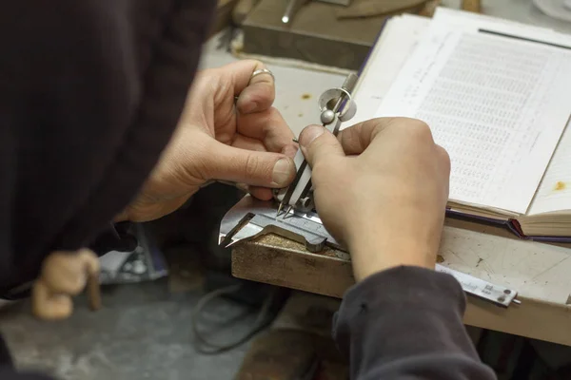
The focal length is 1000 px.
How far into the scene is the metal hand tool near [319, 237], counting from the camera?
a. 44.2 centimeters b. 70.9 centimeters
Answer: b. 70.9 centimeters
